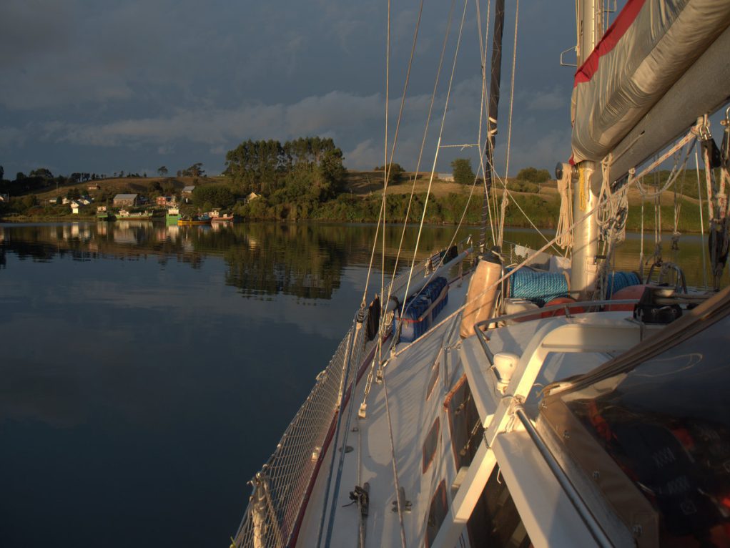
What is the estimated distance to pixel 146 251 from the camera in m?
28.7

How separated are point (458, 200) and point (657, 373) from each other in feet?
210

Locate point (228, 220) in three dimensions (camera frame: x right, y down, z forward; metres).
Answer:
(-16.75, -6.54, 65.51)

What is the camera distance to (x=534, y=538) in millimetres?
1431

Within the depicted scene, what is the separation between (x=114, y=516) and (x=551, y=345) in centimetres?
442

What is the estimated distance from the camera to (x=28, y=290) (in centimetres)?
1589

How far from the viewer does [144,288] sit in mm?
16426

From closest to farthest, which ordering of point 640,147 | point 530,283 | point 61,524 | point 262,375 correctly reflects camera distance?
point 640,147, point 61,524, point 530,283, point 262,375

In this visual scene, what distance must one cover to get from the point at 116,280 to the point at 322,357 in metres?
11.6

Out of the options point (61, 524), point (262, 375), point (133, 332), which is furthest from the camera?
point (133, 332)

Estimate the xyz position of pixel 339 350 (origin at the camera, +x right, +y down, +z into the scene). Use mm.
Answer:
(-281, 855, 6000)

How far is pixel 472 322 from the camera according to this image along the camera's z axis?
4.09 metres

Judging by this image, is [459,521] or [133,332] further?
[133,332]

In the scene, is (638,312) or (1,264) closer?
(638,312)

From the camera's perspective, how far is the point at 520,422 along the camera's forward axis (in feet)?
6.13

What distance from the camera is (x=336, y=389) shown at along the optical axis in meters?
5.47

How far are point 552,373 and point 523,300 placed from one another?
256cm

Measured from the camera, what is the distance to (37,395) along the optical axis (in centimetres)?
732

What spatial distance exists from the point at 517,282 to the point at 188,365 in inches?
211

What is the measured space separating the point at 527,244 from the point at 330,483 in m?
28.1

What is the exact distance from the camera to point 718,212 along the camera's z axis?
274 cm

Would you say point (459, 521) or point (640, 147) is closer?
point (459, 521)

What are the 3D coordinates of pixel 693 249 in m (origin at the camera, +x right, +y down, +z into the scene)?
(18.05, -1.36, 29.32)
